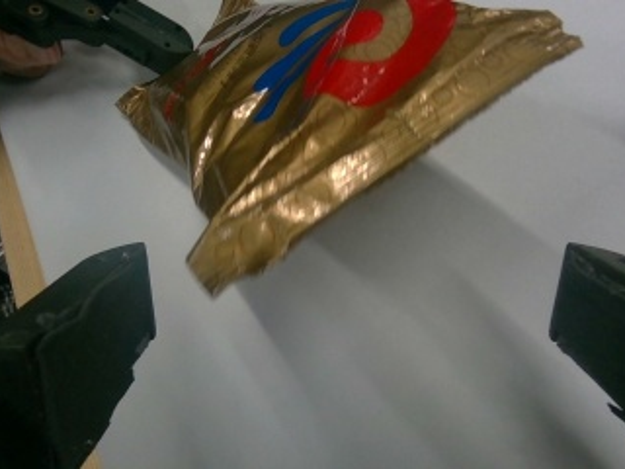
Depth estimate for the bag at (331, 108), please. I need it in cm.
Approximately 9.5cm.
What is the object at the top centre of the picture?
A shiny gold packet
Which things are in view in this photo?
Gold packet, dark gripper jaws, dark tool-like object, part of a hand, white surface
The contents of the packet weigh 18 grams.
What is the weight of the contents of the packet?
The contents of the packet weigh 18 grams.
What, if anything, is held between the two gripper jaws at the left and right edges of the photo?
Nothing is held between the two gripper jaws.
